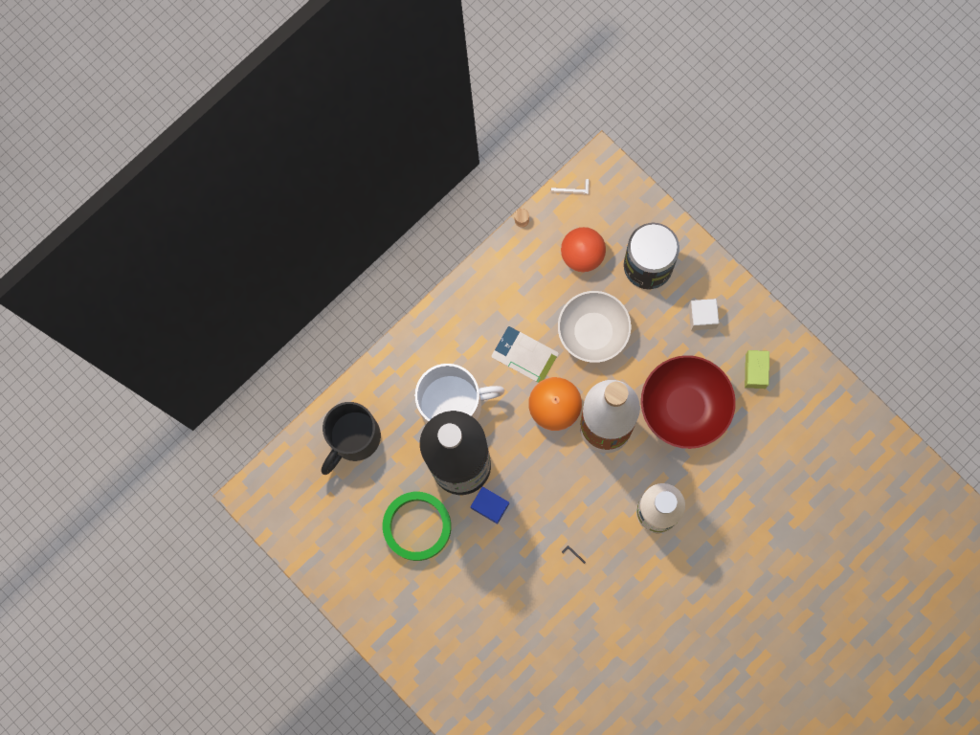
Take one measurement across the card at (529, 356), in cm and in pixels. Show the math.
Actual size ≈ 8.6 cm
Endpoints: (499, 341), (550, 368)
Size in the image = √((550 − 499)² + (368 − 341)²) = 58 px
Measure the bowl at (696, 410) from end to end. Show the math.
Actual size ≈ 13.6 cm
Endpoints: (655, 368), (721, 435)
Size in the image = √((721 − 655)² + (435 − 368)²) = 94 px
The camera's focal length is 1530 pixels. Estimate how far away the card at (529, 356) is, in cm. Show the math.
Distance from the camera = focal length × actual size ÷ size in the image = 1530 × 8.6 ÷ 58 = 226.9 cm
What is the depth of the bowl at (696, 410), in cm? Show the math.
Distance from the camera = focal length × actual size ÷ size in the image = 1530 × 13.6 ÷ 94 = 221.4 cm
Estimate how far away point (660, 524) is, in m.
2.107
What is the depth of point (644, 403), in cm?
221.4
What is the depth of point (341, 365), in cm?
318.1
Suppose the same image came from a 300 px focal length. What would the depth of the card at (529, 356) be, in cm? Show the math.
Distance from the camera = focal length × actual size ÷ size in the image = 300 × 8.6 ÷ 58 = 44.5 cm
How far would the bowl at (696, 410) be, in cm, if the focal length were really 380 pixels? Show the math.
Distance from the camera = focal length × actual size ÷ size in the image = 380 × 13.6 ÷ 94 = 55.0 cm
